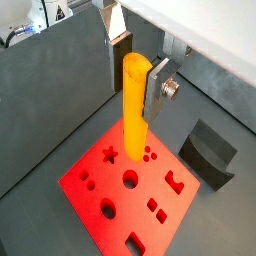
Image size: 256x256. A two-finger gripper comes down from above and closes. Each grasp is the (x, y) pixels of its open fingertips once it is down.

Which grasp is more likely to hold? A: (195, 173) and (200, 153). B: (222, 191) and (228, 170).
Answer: A

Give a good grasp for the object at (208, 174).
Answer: [[202, 178], [219, 166]]

